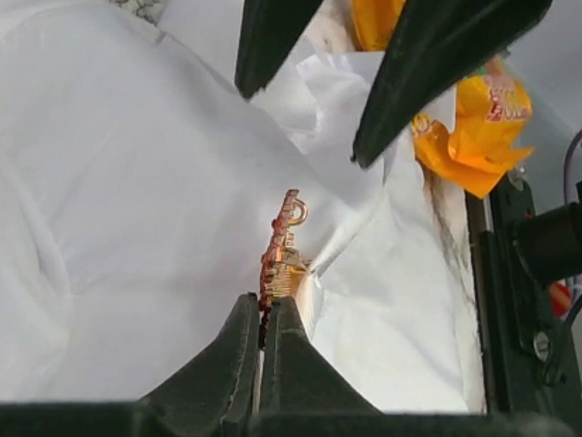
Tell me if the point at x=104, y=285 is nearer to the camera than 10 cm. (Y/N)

N

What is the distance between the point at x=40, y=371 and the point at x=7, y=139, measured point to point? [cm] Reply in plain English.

Straight-line distance, the point at x=40, y=371 to the point at x=7, y=139: 9.4 cm.

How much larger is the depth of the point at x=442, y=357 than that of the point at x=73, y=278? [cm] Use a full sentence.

The difference in camera distance, the point at x=442, y=357 minus the point at x=73, y=278, is 10.3 cm.

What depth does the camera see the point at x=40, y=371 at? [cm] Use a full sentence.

Along the camera's viewing axis, the point at x=40, y=371 is 18.8 cm out.

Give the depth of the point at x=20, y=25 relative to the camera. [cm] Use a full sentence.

Seen from the camera, the point at x=20, y=25 lies at a depth of 24.7 cm.

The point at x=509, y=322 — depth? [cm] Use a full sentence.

Seen from the camera, the point at x=509, y=322 lies at a depth of 45.6 cm.

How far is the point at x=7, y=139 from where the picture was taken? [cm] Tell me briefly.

The point at x=7, y=139 is at a depth of 21.9 cm.

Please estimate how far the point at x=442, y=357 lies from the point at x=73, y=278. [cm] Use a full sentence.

In the real scene, the point at x=442, y=357 and the point at x=73, y=278 are separated by 20.9 cm, point to point.

